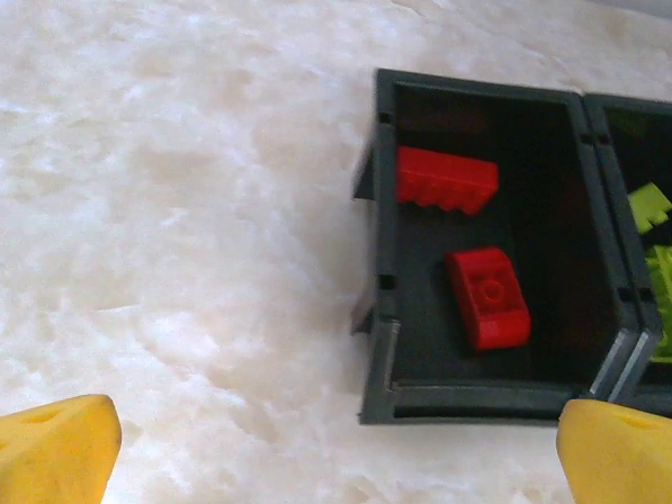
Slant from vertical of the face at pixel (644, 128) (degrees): 2
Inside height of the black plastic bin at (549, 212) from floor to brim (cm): 7.7
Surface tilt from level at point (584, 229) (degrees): 90
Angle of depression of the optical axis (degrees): 65
